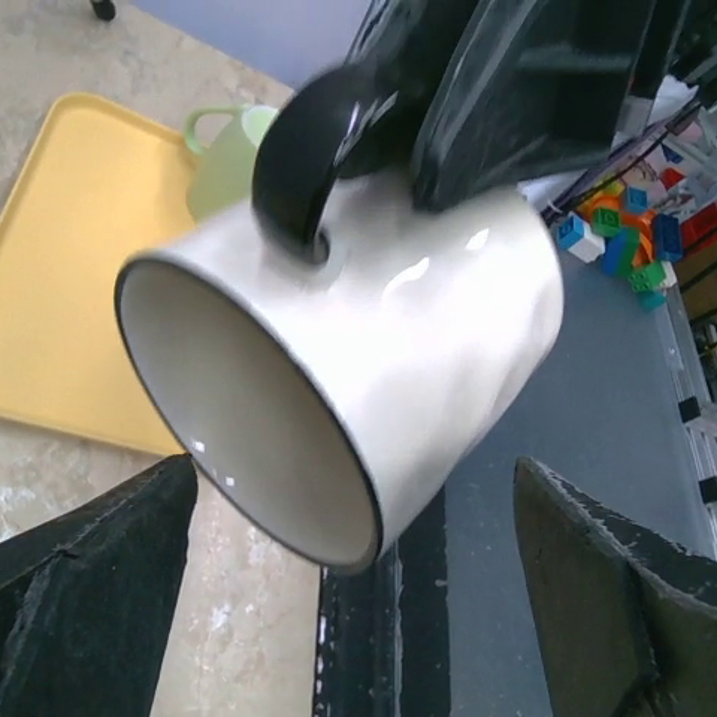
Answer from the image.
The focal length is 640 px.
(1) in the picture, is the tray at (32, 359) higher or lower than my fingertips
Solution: Higher
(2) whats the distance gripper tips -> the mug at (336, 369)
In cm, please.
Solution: 4.1 cm
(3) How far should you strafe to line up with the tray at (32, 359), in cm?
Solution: Left by 23.2 cm
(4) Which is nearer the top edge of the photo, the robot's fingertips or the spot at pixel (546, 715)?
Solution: The robot's fingertips
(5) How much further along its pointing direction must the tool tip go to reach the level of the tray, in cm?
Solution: 21.0 cm
